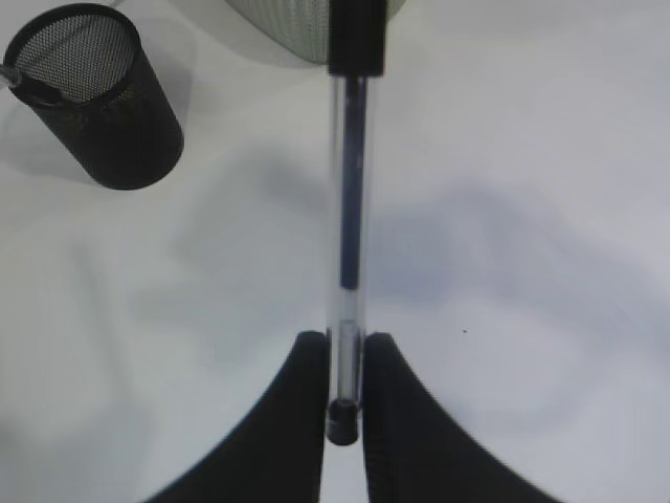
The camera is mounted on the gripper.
Tell me by how much the spot at x=207, y=172 is farther from the camera than the spot at x=230, y=385. Use centimeters. approx. 6.2 cm
The spot at x=175, y=265 is how far from the camera? Use centimeters. approx. 37.4 cm
For this image, is the spot at x=275, y=297 less than 70 cm away from the camera? yes
Determine whether the spot at x=103, y=68 is positioned at a distance of less than 20 cm from the camera. no
Quick one: depth of the spot at x=519, y=308? Use centimeters. approx. 36.2 cm
Estimate depth: the spot at x=615, y=310. Use centimeters. approx. 36.1 cm
